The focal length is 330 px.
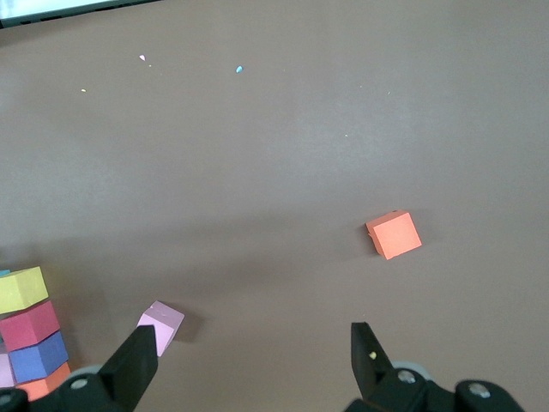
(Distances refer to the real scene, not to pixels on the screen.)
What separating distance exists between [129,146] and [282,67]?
313 millimetres

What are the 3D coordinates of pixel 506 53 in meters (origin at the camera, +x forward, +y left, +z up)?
(0.551, -0.386, 0.258)

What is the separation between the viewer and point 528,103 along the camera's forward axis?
55.7cm

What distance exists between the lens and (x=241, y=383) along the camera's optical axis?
641 mm

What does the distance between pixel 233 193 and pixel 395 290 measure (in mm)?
343

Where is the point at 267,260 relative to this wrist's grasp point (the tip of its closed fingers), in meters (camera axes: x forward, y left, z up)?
(0.450, 0.006, -0.038)

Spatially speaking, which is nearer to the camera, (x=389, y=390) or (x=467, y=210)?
(x=389, y=390)

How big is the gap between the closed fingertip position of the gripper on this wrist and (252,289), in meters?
0.468

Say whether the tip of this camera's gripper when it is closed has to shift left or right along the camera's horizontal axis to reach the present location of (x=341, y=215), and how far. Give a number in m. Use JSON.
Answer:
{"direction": "right", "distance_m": 0.128}

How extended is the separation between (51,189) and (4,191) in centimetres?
9.3

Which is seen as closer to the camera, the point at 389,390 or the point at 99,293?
the point at 389,390

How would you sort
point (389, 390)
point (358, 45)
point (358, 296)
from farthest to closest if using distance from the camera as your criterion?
point (358, 296)
point (358, 45)
point (389, 390)

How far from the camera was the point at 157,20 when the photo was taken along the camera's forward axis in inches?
22.95

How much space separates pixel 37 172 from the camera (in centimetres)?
62.3

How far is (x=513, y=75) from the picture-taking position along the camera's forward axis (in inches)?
21.81

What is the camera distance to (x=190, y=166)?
60.4 centimetres

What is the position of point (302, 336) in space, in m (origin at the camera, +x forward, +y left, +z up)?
(0.624, -0.049, -0.244)

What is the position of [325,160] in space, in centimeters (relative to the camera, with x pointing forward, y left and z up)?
(58.9, -8.7, 8.4)

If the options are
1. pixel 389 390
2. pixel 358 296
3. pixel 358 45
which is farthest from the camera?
pixel 358 296

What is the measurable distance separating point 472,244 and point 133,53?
695mm

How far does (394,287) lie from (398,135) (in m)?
0.273

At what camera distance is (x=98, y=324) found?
0.646 meters

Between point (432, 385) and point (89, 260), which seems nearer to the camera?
point (432, 385)

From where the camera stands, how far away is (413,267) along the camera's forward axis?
59.8cm

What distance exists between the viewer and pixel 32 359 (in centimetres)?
59.1

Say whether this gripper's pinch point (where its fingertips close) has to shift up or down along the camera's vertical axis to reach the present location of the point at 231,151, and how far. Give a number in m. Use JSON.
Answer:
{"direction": "up", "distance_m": 0.160}

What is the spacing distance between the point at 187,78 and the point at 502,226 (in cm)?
61.6
